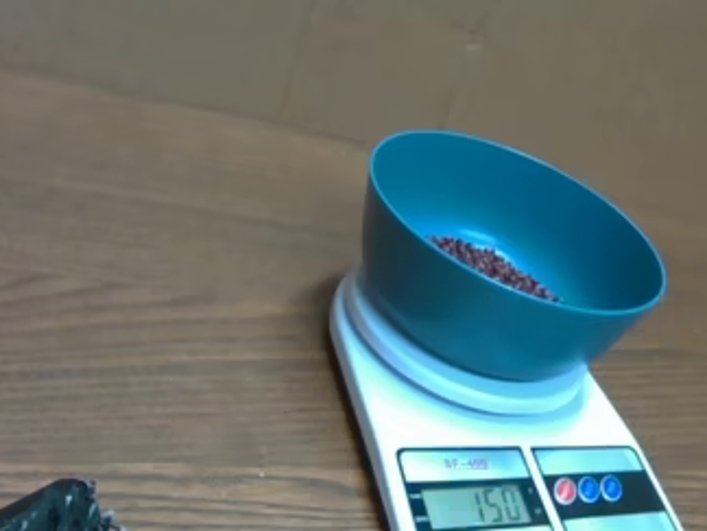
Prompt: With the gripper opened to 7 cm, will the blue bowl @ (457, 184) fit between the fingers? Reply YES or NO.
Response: NO

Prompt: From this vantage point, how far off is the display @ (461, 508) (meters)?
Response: 0.304 m

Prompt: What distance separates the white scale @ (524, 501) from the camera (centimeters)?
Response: 32.3 cm

